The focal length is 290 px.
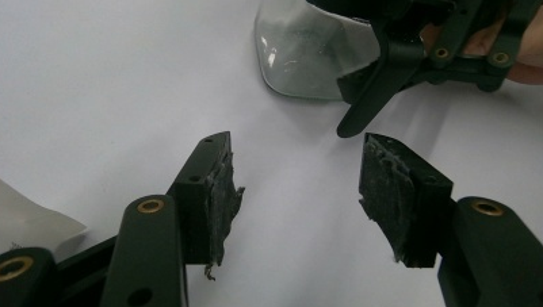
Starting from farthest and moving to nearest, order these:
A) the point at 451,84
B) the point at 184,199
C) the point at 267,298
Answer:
the point at 451,84 > the point at 267,298 > the point at 184,199

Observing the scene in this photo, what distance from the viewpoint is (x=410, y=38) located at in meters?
0.13

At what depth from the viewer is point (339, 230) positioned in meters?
0.16

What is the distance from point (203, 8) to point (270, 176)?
0.411ft

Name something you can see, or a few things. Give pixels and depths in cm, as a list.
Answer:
- white sheet (118, 71): 15.8 cm

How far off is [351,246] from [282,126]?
0.08 meters

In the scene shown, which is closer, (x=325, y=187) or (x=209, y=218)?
(x=209, y=218)

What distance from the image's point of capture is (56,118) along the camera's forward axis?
13.8cm

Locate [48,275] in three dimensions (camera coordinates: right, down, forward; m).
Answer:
(-0.042, 0.023, 0.054)

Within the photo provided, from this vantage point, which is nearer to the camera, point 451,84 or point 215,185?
point 215,185

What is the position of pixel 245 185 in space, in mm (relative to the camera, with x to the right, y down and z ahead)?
(-13, 17, 151)

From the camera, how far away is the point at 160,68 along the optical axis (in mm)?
167

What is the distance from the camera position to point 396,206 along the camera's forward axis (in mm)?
84

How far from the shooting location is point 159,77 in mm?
164

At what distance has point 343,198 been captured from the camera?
0.540 ft

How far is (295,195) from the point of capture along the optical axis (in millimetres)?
157

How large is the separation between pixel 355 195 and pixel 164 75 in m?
0.13

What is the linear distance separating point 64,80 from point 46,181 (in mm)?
55
